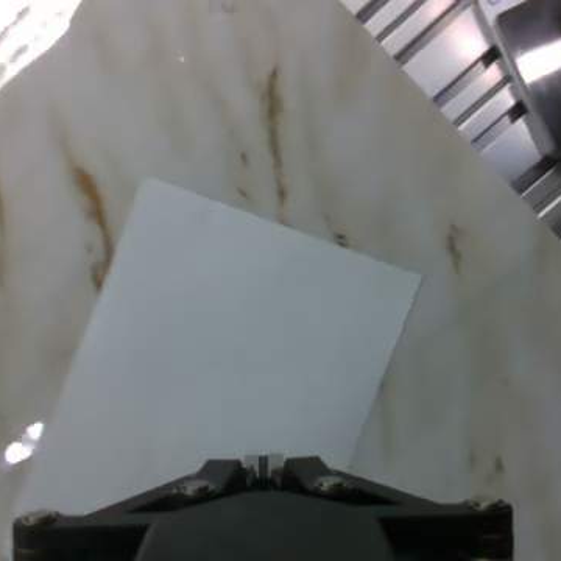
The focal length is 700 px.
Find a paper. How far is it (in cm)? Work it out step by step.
Position in the image: (242, 335)
Edges: (83, 341), (353, 447)
Span in pixels = √((353 − 83)² + (447 − 341)²) = 290 px
True span ≈ 20.4 cm
Depth = focal length × true span / span in pixels = 700 × 20.4 / 290 = 49.2 cm
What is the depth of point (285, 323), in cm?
48.8
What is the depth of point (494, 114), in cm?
47.5
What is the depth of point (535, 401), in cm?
46.8
